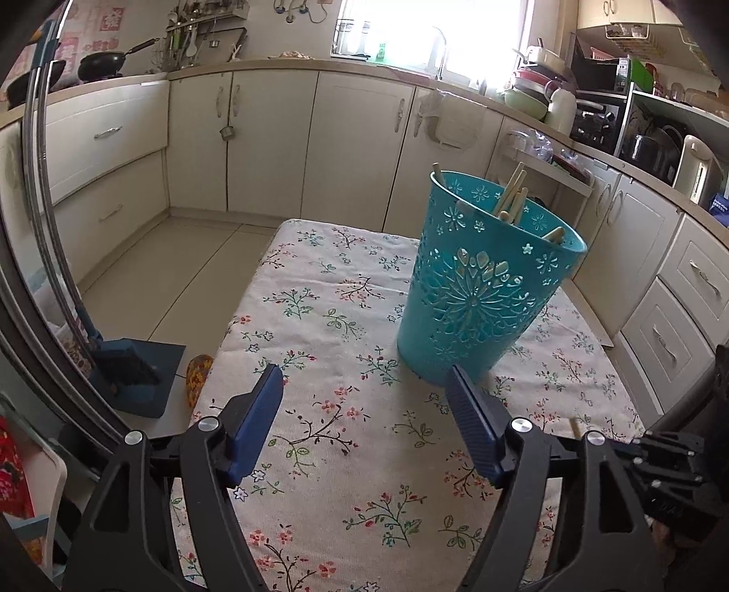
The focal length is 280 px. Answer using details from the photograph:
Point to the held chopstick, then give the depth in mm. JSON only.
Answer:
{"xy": [576, 427], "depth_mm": 204}

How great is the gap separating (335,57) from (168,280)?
4.635 ft

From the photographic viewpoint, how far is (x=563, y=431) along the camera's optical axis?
201 millimetres

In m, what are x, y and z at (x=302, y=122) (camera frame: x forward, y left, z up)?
(0.925, 0.234, 0.678)

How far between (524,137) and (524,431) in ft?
3.299

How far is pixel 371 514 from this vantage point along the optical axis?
0.138 m

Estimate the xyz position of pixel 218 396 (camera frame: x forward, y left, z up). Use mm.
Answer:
(182, 109, -76)

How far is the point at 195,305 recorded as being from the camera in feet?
2.646

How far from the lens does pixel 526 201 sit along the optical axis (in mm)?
221

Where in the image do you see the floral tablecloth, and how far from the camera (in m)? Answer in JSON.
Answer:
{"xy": [337, 346], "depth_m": 0.247}

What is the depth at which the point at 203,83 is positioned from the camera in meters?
0.776

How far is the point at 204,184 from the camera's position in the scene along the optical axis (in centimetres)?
109.0

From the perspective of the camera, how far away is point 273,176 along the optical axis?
3.526 ft

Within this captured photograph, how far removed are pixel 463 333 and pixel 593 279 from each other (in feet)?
3.170

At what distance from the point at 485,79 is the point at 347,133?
0.898 m

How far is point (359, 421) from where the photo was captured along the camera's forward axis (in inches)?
7.66

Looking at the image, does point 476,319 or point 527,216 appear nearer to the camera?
point 476,319

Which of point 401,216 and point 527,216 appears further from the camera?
point 401,216

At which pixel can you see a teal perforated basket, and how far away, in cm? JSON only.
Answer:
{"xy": [483, 283], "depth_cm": 16.0}

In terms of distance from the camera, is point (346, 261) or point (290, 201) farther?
point (290, 201)
